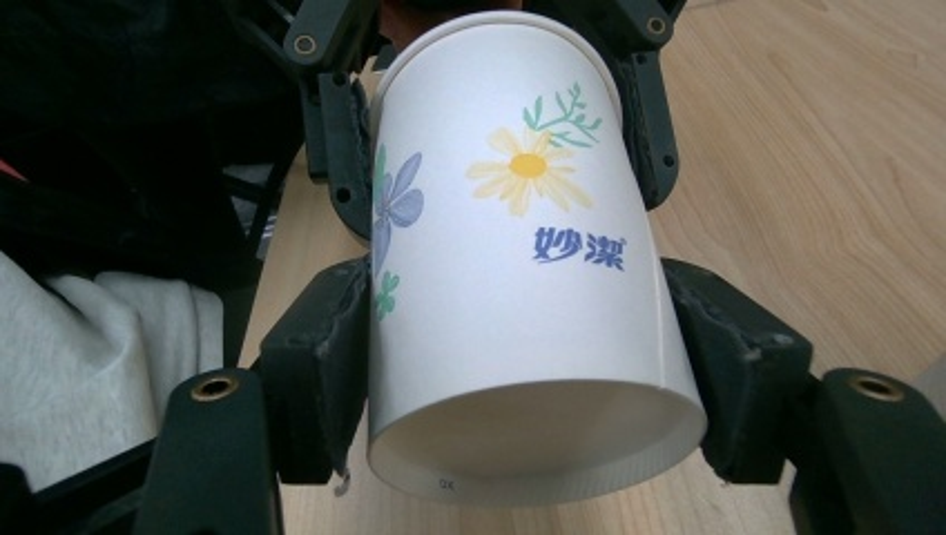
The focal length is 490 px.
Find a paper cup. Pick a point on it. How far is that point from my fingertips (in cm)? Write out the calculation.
Where the fingertips would meet: at (510, 295), depth ≈ 11.2 cm
Paper cup: at (534, 400), depth ≈ 7.0 cm
Ahead = object depth - fingertip depth = 7.0 - 11.2 = -4.2 cm
Right of the fingertips ≈ 0.0 cm
Down from the fingertips ≈ 1.3 cm
Total distance = √(ahead² + right² + down²) = √((-4.2)² + 0.0² + 1.3²) = 4.4 cm
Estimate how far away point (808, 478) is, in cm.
6.3
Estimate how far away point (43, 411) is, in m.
0.22
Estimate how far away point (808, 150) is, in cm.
26.0
